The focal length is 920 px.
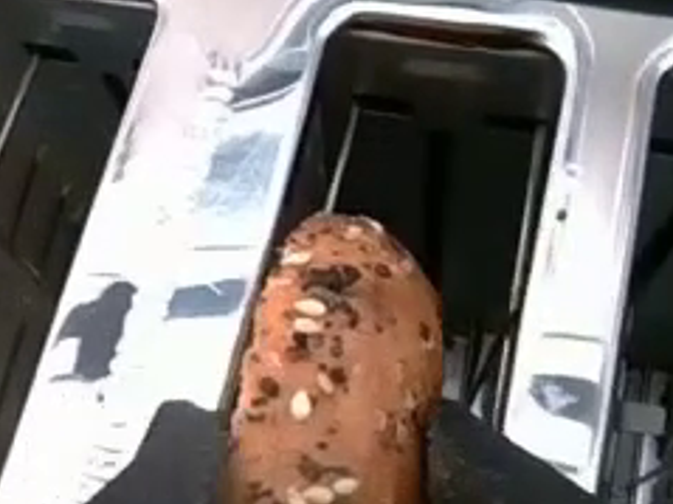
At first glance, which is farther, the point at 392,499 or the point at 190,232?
the point at 190,232

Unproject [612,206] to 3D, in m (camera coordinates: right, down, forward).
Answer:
(0.034, -0.005, 0.118)

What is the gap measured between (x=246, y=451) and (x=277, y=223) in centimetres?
3.5

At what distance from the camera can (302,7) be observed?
0.435 feet

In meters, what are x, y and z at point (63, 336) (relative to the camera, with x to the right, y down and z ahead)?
(-0.036, 0.011, 0.115)

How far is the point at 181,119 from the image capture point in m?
0.127

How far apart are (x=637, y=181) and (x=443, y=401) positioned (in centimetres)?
3.8

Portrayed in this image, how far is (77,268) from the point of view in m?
0.119

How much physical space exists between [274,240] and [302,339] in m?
0.022

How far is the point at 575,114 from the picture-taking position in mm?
124

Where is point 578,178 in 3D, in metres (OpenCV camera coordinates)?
(0.030, -0.009, 0.120)

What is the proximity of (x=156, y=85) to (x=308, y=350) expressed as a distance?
0.165 feet

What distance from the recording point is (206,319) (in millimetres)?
114

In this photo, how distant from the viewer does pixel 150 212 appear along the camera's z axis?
12.1cm

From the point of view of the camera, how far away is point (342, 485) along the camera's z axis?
93mm

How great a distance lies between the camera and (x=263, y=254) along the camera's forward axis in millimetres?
118

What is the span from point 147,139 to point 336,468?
56 mm

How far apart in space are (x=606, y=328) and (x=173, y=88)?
0.216 feet

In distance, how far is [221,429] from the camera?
3.90 inches
